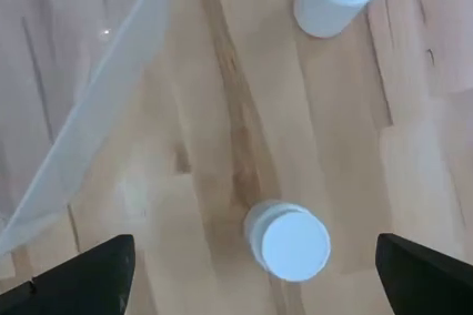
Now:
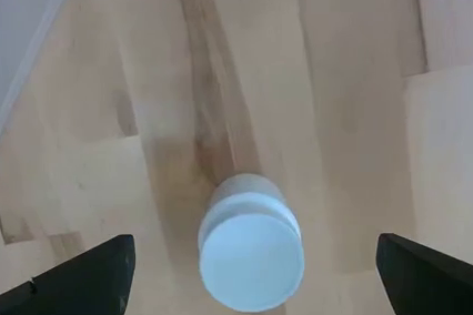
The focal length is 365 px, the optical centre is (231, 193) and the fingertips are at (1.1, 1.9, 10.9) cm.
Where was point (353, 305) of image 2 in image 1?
[357, 299]
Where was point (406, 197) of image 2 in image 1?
[387, 214]
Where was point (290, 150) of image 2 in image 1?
[302, 181]
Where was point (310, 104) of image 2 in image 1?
[315, 149]
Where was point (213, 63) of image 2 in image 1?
[246, 121]
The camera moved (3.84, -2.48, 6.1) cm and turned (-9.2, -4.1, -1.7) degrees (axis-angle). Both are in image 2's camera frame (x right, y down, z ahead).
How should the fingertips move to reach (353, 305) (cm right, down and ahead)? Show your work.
In image 1: (357, 299)
Lens distortion: small
With the camera's turn undone = (357, 299) rotated by (9.2, 4.1, 1.7) degrees = (380, 244)
Shift in y = 244 - 305 = -61 px
Pixels from centre = 244 - 193 = 51 px
Depth = (focal length * move down - pixels from centre * move ahead) / shift = (365 * (-2.48) - 51 * 6.1) / (-61) = (-905.2 - 311.1) / (-61) = -1216.3 / (-61) = 19.9 cm
Right of the camera = (x - centre x) * depth / focal length = (353 - 231) * 19.9 / 365 = 6.7 cm
Down from the camera = (y - centre y) * depth / focal length = (305 - 193) * 19.9 / 365 = 6.1 cm
From the fingertips = (right, down, depth) - fingertips = (6.7, 6.1, 19.9) - (1.1, 1.9, 10.9) = (5.6, 4.2, 9.0) cm
Would the fingertips close on that exact spot? no
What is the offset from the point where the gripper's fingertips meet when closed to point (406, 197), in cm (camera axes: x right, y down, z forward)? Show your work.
In image 1: (387, 214)
Lens distortion: small
With the camera's turn undone = (387, 214) rotated by (9.2, 4.1, 1.7) degrees = (420, 160)
Shift in y = 160 - 197 = -37 px
Pixels from centre = 160 - 193 = -33 px
Depth = (focal length * move down - pixels from centre * move ahead) / shift = (365 * (-2.48) - (-33) * 6.1) / (-37) = (-905.2 - (-201.3)) / (-37) = -703.9 / (-37) = 19.0 cm
Right of the camera = (x - centre x) * depth / focal length = (406 - 231) * 19.0 / 365 = 9.1 cm
Down from the camera = (y - centre y) * depth / focal length = (197 - 193) * 19.0 / 365 = 0.2 cm
From the fingertips = (right, down, depth) - fingertips = (9.1, 0.2, 19.0) - (1.1, 1.9, 10.9) = (8.0, -1.7, 8.1) cm
Would the fingertips close on that exact spot? no
